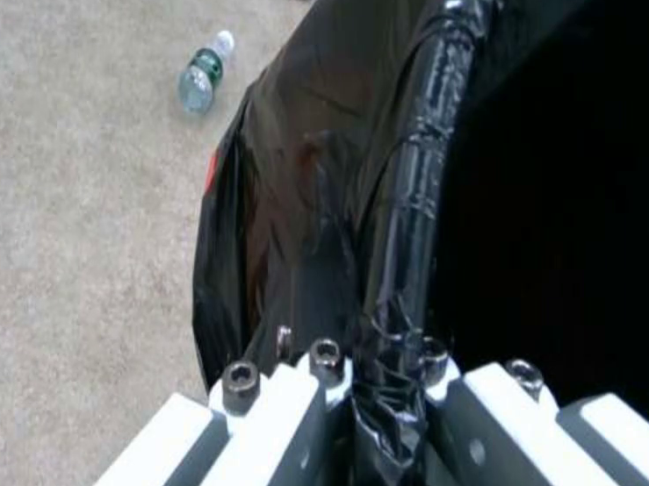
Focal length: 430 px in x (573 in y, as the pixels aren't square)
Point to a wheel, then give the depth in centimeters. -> not visible
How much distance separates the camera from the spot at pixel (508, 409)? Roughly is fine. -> about 8 centimetres
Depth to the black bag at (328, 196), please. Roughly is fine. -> about 12 centimetres
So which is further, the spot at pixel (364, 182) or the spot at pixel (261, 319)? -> the spot at pixel (261, 319)
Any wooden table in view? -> no
